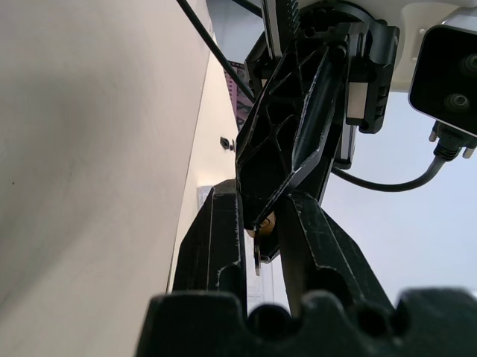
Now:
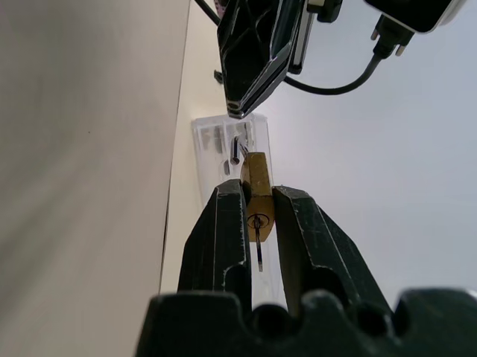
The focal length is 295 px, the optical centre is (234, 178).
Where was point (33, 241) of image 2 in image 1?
[39, 329]
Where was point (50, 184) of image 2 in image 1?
[64, 266]
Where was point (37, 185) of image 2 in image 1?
[52, 268]
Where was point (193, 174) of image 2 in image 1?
hidden
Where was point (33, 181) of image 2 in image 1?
[50, 264]
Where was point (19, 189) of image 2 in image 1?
[35, 274]
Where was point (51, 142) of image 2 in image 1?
[72, 222]
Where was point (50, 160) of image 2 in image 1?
[68, 240]
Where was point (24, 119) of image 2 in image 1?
[51, 202]
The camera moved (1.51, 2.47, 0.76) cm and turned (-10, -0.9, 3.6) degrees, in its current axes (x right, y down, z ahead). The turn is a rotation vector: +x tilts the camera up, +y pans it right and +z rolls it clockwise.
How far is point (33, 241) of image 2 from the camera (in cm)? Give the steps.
Match in image 1: (39, 329)
Lens distortion: small
Corrected for the turn = (39, 329) rotated by (10, 0.9, -3.6) degrees = (67, 278)
Shift in y = 278 - 241 = 37 px
Pixels from centre = 278 - 178 = 100 px
Depth = (focal length * move down - pixels from centre * move ahead) / shift = (295 * 2.47 - 100 * 0.76) / 37 = (728.65 - 76) / 37 = 652.65 / 37 = 17.6 cm
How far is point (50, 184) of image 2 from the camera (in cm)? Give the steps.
Match in image 1: (64, 266)
Lens distortion: small
Corrected for the turn = (64, 266) rotated by (10, 0.9, -3.6) degrees = (80, 221)
Shift in y = 221 - 184 = 37 px
Pixels from centre = 221 - 178 = 43 px
Depth = (focal length * move down - pixels from centre * move ahead) / shift = (295 * 2.47 - 43 * 0.76) / 37 = (728.65 - 32.68) / 37 = 695.97 / 37 = 18.8 cm
